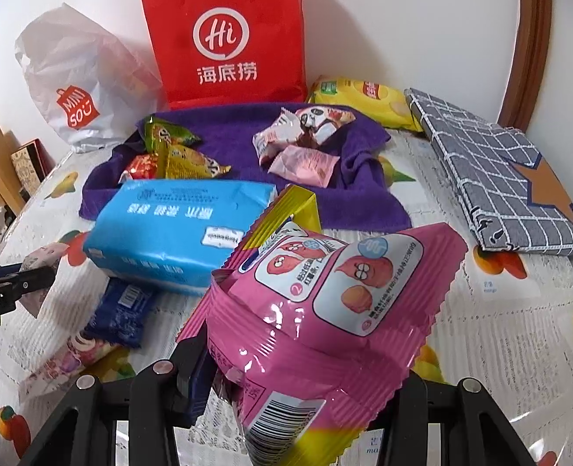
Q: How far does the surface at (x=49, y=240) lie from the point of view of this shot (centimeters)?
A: 26.1 cm or so.
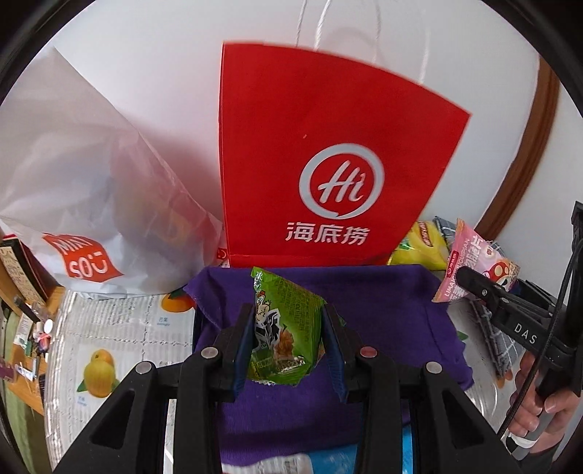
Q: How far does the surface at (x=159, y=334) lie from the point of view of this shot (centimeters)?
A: 22.4 cm or so.
